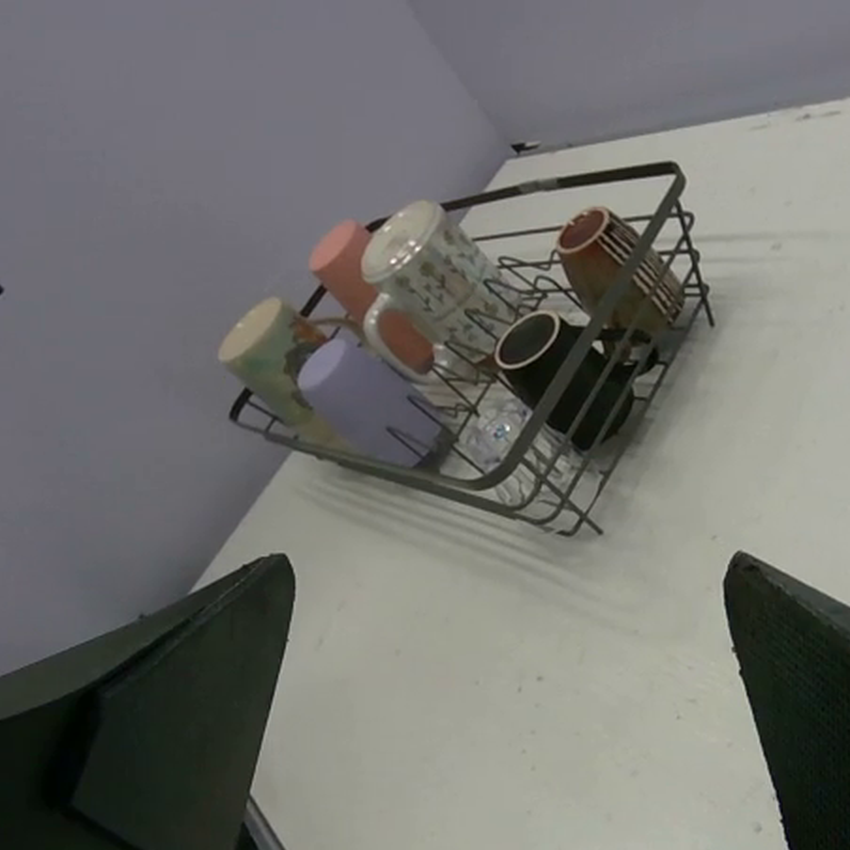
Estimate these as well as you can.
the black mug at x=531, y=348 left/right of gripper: Right.
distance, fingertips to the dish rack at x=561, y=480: 31 cm.
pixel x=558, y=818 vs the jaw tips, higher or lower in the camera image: Lower.
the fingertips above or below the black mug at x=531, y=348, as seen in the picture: Below.
